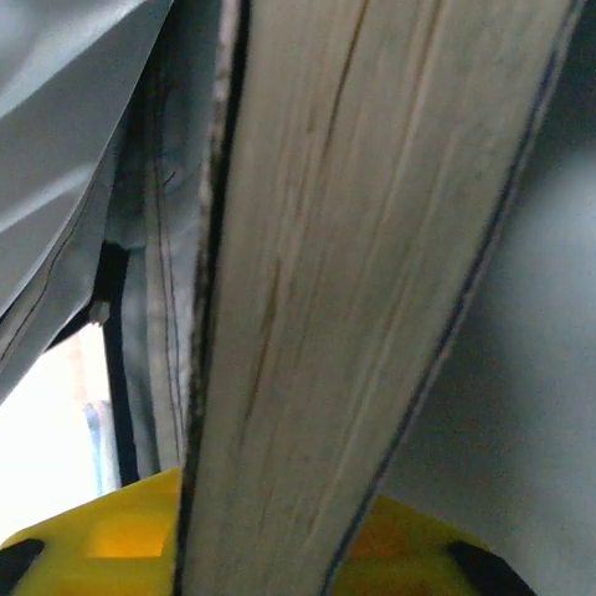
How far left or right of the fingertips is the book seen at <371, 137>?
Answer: 1.3cm to the right or so.
